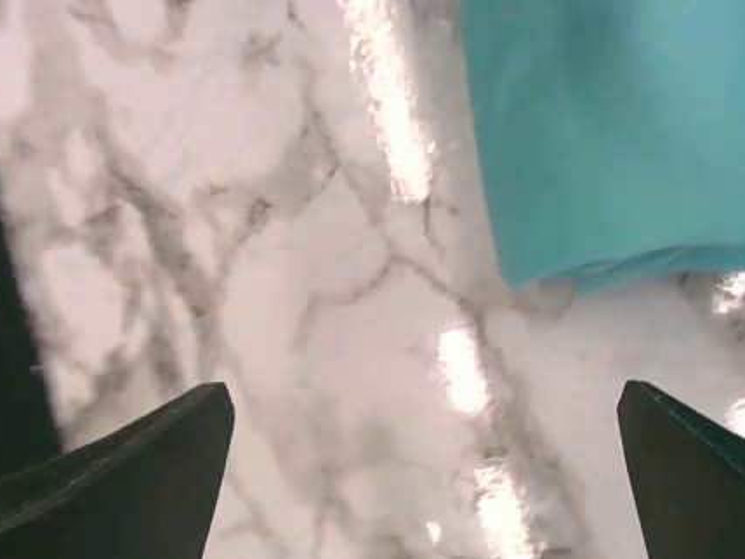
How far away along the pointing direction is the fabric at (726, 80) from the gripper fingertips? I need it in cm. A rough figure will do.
8 centimetres

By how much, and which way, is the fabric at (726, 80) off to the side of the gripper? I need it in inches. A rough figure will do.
Right by 3 inches

